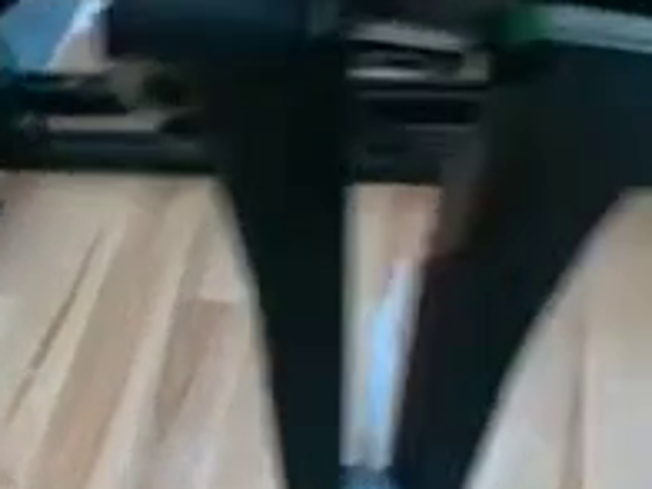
Prompt: Estimate how far from the lens the spot at pixel (x=321, y=98) is.
Response: That's 12.9 cm.

Prompt: Let me know the depth of the spot at pixel (x=563, y=41).
Response: Maybe 13.0 cm.

Prompt: Work out how far the spot at pixel (x=493, y=354) is from the camera's viewpoint.
Response: The camera is 13.8 cm from the spot at pixel (x=493, y=354).

Prompt: What's the camera depth reading for the spot at pixel (x=424, y=214)?
Response: 61.6 cm.

Prompt: Which is more close to camera, the spot at pixel (x=577, y=51) or the spot at pixel (x=367, y=247)?
Response: The spot at pixel (x=577, y=51).

Prompt: How far is the spot at pixel (x=68, y=271) from me, looking through this camera?
Response: Depth: 61.7 cm.

Prompt: What's the length of the vector from the spot at pixel (x=493, y=354) to the spot at pixel (x=321, y=98)?
Response: Straight line: 3.9 cm.

